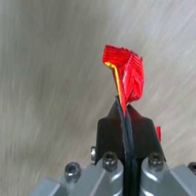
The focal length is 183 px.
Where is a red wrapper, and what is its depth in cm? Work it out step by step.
Position in the image: (125, 76)
Edges: (114, 79), (143, 67)
Size in the image = √((143 - 114)² + (79 - 67)²) = 31 px
True size ≈ 2.1 cm
Distance = focal length × true size / size in the image = 183 × 2.1 / 31 = 12.4 cm
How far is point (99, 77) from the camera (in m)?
0.245
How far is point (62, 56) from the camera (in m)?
0.249
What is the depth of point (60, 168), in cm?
22.1
